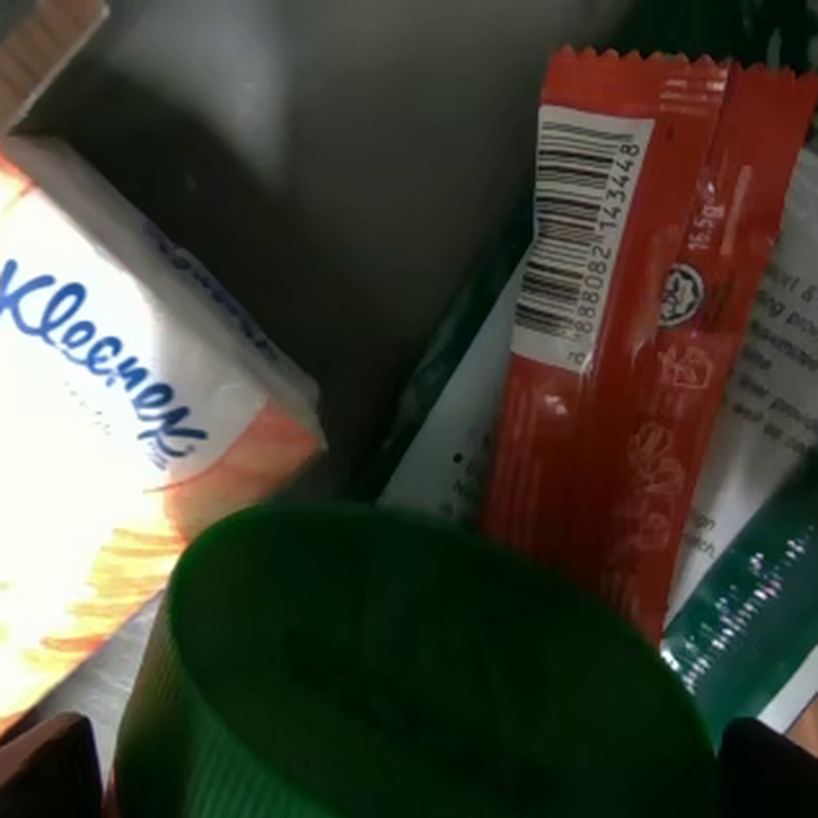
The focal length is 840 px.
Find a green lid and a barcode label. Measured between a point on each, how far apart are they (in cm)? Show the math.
Green lid: pixel (418, 759), depth ≈ 8.1 cm
Barcode label: pixel (588, 154), depth ≈ 10.8 cm
Difference across the image ≈ 7.2 cm
Depth difference = 10.8 - 8.1 = 2.7 cm
Straight-line distance = sqrt(difference across the image^2 + depth difference^2) = sqrt(7.2^2 + 2.7^2) = 7.7 cm
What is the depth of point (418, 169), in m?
0.119
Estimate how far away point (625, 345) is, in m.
0.112
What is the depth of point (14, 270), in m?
0.098
